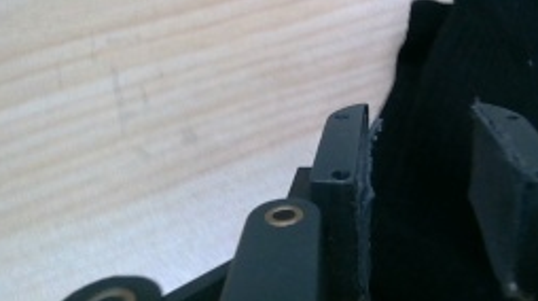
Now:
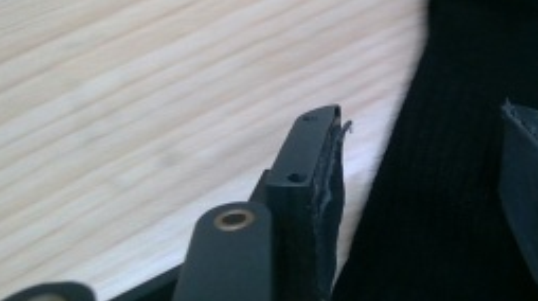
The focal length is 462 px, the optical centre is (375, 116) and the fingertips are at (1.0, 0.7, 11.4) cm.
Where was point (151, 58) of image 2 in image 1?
[182, 59]
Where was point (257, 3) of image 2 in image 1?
[272, 30]
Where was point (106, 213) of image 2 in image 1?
[135, 172]
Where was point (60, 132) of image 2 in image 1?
[101, 105]
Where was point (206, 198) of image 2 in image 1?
[218, 171]
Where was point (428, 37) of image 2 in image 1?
[397, 75]
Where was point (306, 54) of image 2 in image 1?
[308, 73]
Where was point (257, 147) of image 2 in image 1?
[262, 138]
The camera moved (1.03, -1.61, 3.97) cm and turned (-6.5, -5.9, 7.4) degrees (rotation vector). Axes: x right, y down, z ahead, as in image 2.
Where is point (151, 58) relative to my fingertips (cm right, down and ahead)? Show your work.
Match in image 1: (182, 59)
Lens distortion: small
Corrected for the turn = (182, 59) rotated by (6.5, 5.9, -7.4) degrees = (224, 30)
Shift in x = 224 - 151 = 73 px
Pixels from centre = 224 - 375 = -151 px
Depth = (focal length · move right - pixels from centre · move ahead) / shift = (462 · 1.03 - (-151) · 3.97) / 73 = (475.86 - (-599.47)) / 73 = 1075.33 / 73 = 14.7 cm
Right of the camera = (x - centre x) · depth / focal length = (151 - 375) · 14.7 / 462 = -7.1 cm
Down from the camera = (y - centre y) · depth / focal length = (58 - 116) · 14.7 / 462 = -1.8 cm
From the fingertips = (right, down, depth) - fingertips = (-7.1, -1.8, 14.7) - (1.0, 0.7, 11.4) = (-8.1, -2.5, 3.3) cm
Between the fingers? no
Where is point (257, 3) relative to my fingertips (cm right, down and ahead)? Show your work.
Match in image 1: (272, 30)
Lens distortion: small
Corrected for the turn = (272, 30) rotated by (6.5, 5.9, -7.4) degrees = (305, -12)
Shift in x = 305 - 257 = 48 px
Pixels from centre = 305 - 375 = -70 px
Depth = (focal length · move right - pixels from centre · move ahead) / shift = (462 · 1.03 - (-70) · 3.97) / 48 = (475.86 - (-277.9)) / 48 = 753.76 / 48 = 15.7 cm
Right of the camera = (x - centre x) · depth / focal length = (257 - 375) · 15.7 / 462 = -4.0 cm
Down from the camera = (y - centre y) · depth / focal length = (3 - 116) · 15.7 / 462 = -3.8 cm
From the fingertips = (right, down, depth) - fingertips = (-4.0, -3.8, 15.7) - (1.0, 0.7, 11.4) = (-5.0, -4.5, 4.3) cm
Between the fingers? no
